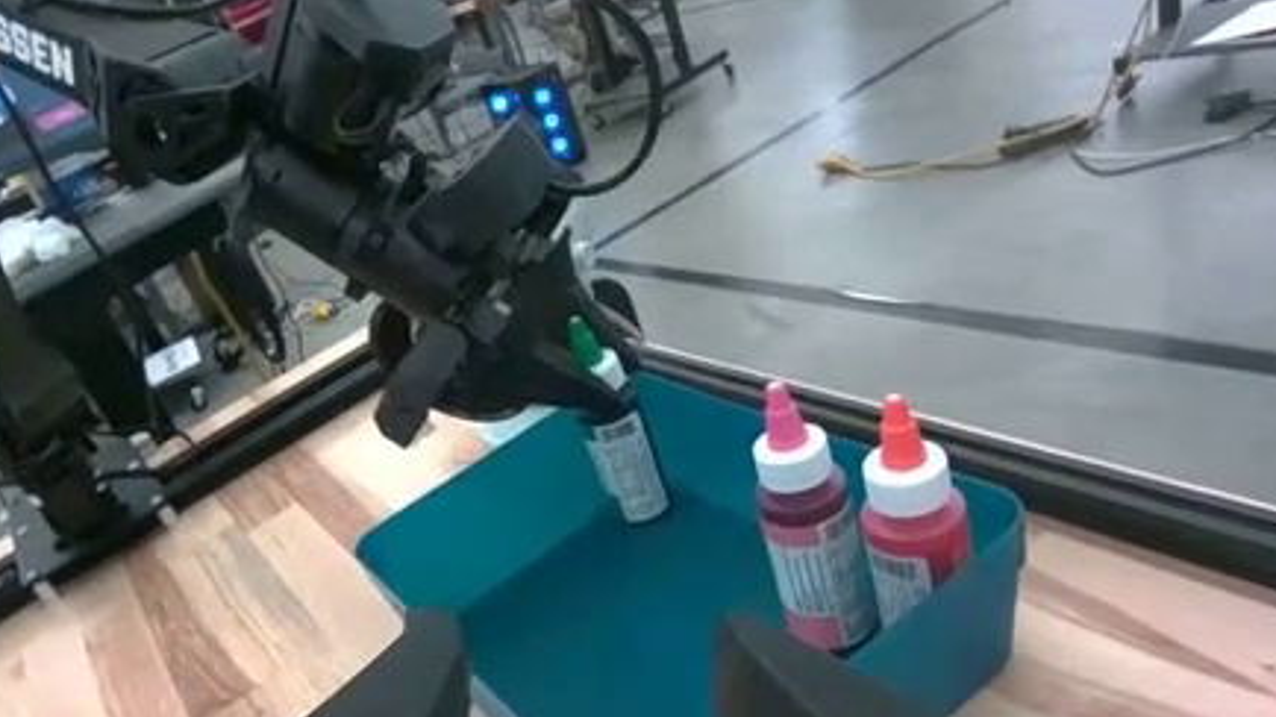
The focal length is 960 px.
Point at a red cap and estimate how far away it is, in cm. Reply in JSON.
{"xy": [904, 451], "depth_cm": 32.9}
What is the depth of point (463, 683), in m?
0.092
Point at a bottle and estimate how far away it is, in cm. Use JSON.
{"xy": [918, 533], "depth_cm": 33.2}
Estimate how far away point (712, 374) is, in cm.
62.8
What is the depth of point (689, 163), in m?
4.147
